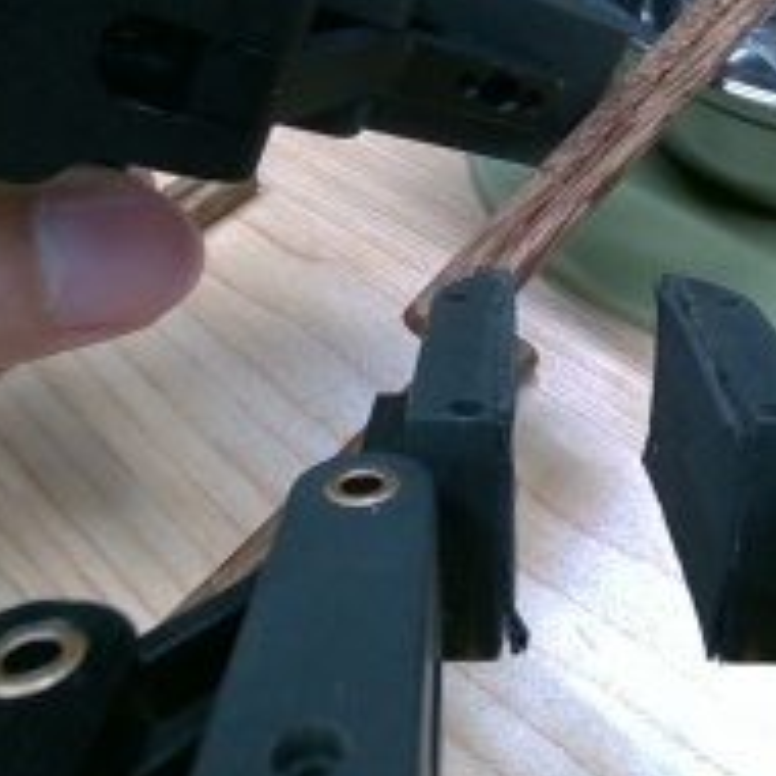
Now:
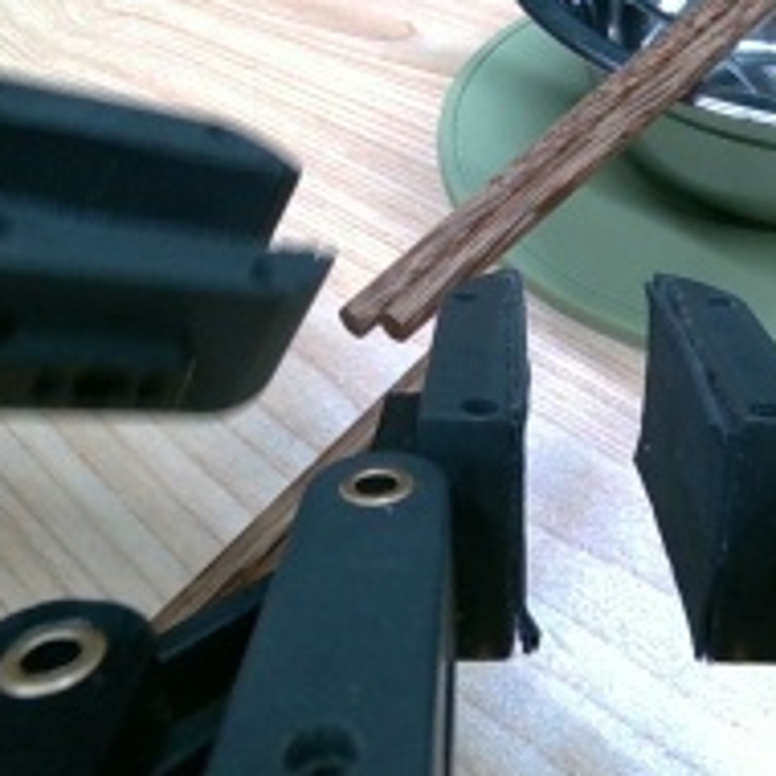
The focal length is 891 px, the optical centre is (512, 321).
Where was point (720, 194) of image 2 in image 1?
[755, 185]
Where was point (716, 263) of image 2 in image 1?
[748, 256]
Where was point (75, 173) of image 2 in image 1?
moved
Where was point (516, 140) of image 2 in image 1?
hidden
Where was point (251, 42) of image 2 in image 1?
hidden
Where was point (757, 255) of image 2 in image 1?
out of view
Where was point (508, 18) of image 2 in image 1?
hidden
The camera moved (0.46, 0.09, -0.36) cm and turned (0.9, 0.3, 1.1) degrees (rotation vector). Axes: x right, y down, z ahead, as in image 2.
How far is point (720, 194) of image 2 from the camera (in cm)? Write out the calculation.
Same point in image 1: (755, 185)
Lens distortion: small
Corrected for the turn = (755, 185) rotated by (-0.9, -0.3, -1.1) degrees = (747, 195)
Shift in x = 747 − 720 = 27 px
Pixels from centre = 747 − 512 = 235 px
Depth = (focal length × move right − pixels from centre × move ahead) / shift = (891 × 0.46 − 235 × (-0.36)) / 27 = (409.86 − (-84.6)) / 27 = 494.46 / 27 = 18.3 cm
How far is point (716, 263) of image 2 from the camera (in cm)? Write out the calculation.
Same point in image 1: (748, 256)
Lens distortion: small
Corrected for the turn = (748, 256) rotated by (-0.9, -0.3, -1.1) degrees = (742, 266)
Shift in x = 742 − 716 = 26 px
Pixels from centre = 742 − 512 = 230 px
Depth = (focal length × move right − pixels from centre × move ahead) / shift = (891 × 0.46 − 230 × (-0.36)) / 26 = (409.86 − (-82.8)) / 26 = 492.66 / 26 = 18.9 cm
